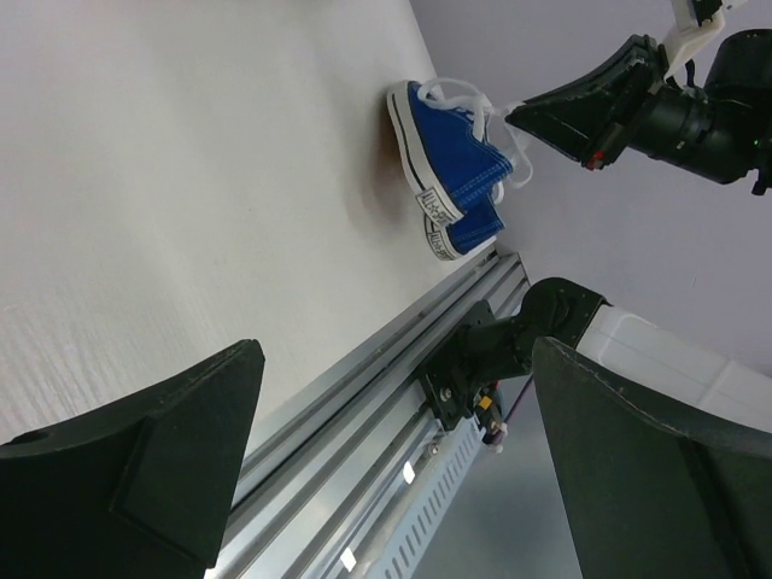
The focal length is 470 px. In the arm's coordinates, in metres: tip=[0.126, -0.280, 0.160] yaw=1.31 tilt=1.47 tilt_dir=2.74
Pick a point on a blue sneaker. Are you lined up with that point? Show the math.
Blue sneaker: at (451, 165)
Going straight down, the gripper lands at: (147, 417)
Gap right in the picture ≈ 0.177 m
Gap up in the picture ≈ 0.260 m
Picture right, in the arm's axes = (cos(yaw), sin(yaw)) = (cos(1.31), sin(1.31)) = (0.258, 0.966)
Picture up, in the arm's axes = (-sin(yaw), cos(yaw)) = (-0.966, 0.258)
Move = gap right * picture right + gap up * picture up = 0.177 * (0.258, 0.966) + 0.260 * (-0.966, 0.258) = (-0.205, 0.238) m
Goal = tip + move = (0.126, -0.280) + (-0.205, 0.238) = (-0.079, -0.042) m
Distance to move = sqrt((-0.205)^2 + 0.238^2) = 0.314 m
Lined up (within 0.02 m)? 0.314 >= 0.02, so no
